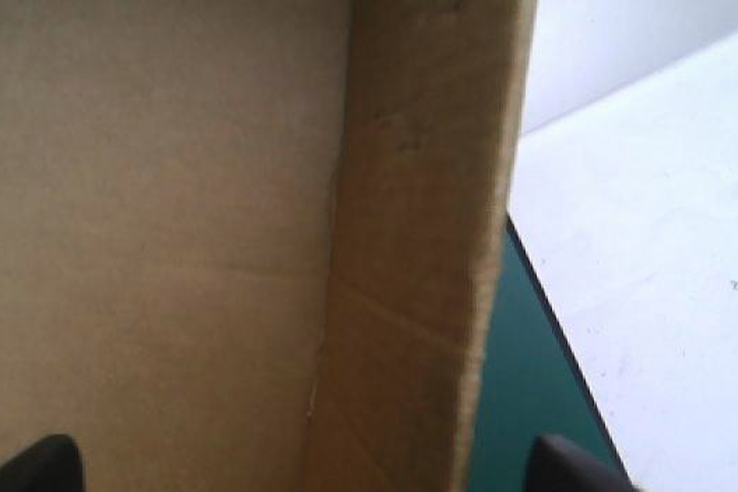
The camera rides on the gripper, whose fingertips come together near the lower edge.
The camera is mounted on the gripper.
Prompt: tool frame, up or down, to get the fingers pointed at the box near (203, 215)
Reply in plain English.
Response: In the gripper frame, the vertical direction toward the box near (203, 215) is up.

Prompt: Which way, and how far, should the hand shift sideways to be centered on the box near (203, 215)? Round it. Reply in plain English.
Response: In the left-right direction, the box near (203, 215) is displaced from the claw by 0.03 metres left.

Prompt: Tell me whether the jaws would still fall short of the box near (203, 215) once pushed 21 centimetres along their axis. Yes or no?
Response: No.

